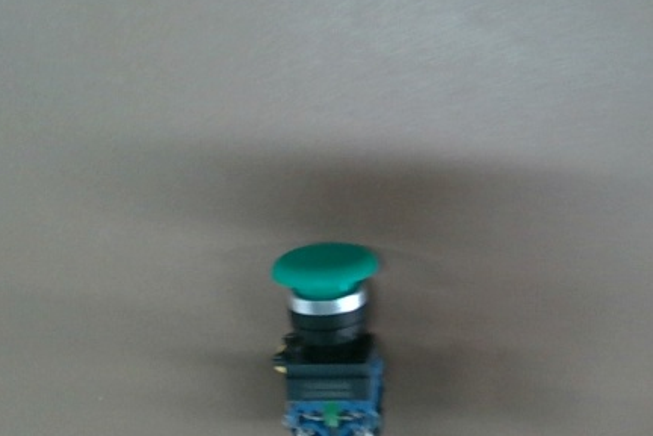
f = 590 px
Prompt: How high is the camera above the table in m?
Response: ~0.227 m

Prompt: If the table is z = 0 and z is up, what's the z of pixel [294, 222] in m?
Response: ~0.000 m

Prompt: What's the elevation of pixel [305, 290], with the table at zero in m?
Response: ~0.023 m

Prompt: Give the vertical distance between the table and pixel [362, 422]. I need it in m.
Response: ~0.025 m

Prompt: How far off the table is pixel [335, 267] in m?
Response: ~0.019 m

